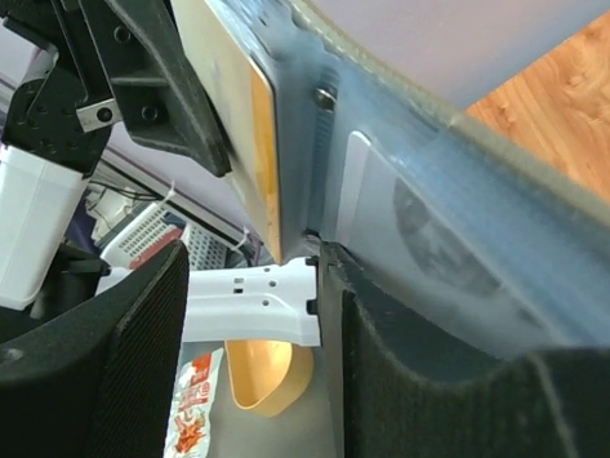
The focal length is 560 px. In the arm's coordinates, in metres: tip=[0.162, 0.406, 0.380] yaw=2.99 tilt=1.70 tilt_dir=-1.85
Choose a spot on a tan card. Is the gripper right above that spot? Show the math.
Tan card: at (232, 107)
Spot straight below the gripper: below the picture
Offset right in the picture ≈ 0.019 m
Offset up in the picture ≈ 0.018 m
Picture right, in the arm's axes = (cos(yaw), sin(yaw)) = (cos(2.99), sin(2.99)) = (-0.989, 0.151)
Picture up, in the arm's axes = (-sin(yaw), cos(yaw)) = (-0.151, -0.989)
Move = offset right * picture right + offset up * picture up = 0.019 * (-0.989, 0.151) + 0.018 * (-0.151, -0.989) = (-0.022, -0.015) m
Target = tip + move = (0.162, 0.406) + (-0.022, -0.015) = (0.140, 0.391) m
Distance to move = sqrt((-0.022)^2 + (-0.015)^2) = 0.027 m
Lined up (within 0.02 m)? 0.027 >= 0.02, so no
